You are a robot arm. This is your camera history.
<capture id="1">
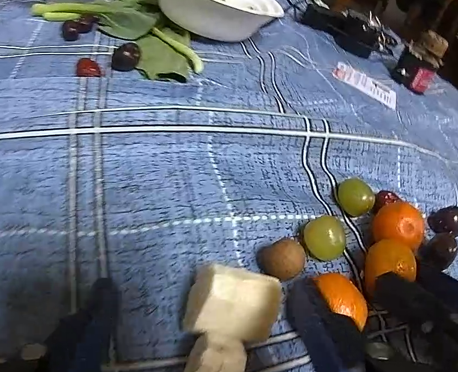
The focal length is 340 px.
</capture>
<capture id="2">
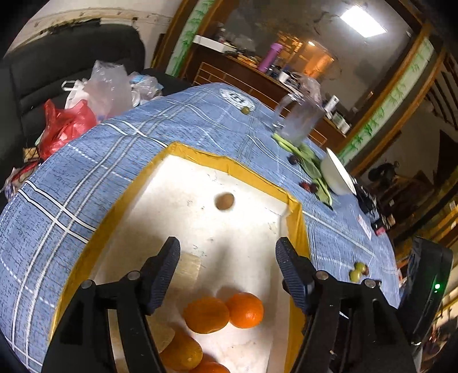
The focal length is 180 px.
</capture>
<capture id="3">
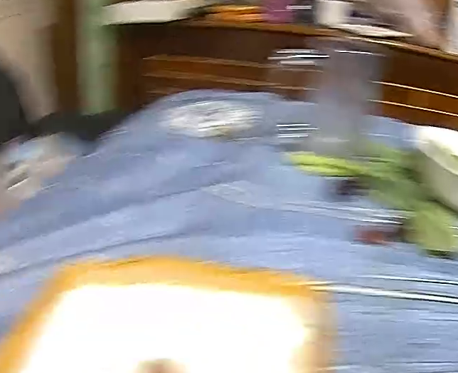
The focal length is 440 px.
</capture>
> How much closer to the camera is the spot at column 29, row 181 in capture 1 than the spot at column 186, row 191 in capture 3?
27.1 centimeters
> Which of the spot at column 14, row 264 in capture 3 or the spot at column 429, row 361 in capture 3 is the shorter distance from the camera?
the spot at column 429, row 361 in capture 3
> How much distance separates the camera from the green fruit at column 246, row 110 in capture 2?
about 44.7 centimeters
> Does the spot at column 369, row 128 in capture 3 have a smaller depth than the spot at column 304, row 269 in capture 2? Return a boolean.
false
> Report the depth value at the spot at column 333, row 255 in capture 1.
about 17.9 centimeters
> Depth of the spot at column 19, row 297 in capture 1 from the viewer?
about 12.6 centimeters
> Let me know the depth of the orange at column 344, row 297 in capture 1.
about 13.8 centimeters
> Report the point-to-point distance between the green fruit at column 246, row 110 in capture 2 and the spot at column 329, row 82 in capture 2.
about 94.4 centimeters
